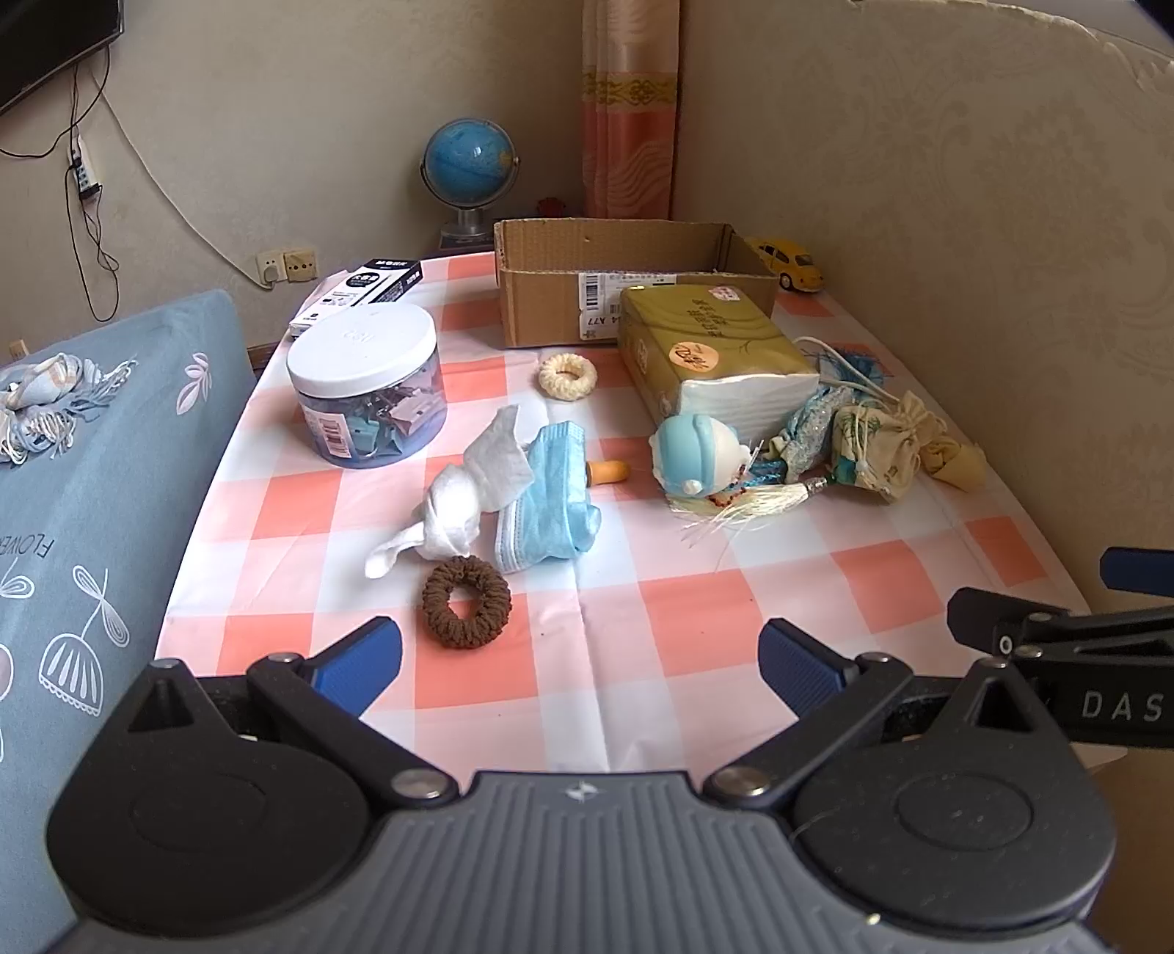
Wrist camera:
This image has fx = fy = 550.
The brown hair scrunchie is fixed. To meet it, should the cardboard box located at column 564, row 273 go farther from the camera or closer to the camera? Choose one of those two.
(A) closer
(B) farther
(A) closer
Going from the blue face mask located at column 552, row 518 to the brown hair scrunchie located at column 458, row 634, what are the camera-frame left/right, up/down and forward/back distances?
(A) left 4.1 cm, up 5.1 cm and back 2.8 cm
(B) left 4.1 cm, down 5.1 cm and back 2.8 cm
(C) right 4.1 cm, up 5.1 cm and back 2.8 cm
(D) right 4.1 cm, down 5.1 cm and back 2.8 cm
(B) left 4.1 cm, down 5.1 cm and back 2.8 cm
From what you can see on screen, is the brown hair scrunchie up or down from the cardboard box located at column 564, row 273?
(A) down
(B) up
(A) down
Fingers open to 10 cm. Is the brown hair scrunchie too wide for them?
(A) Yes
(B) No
(B) No
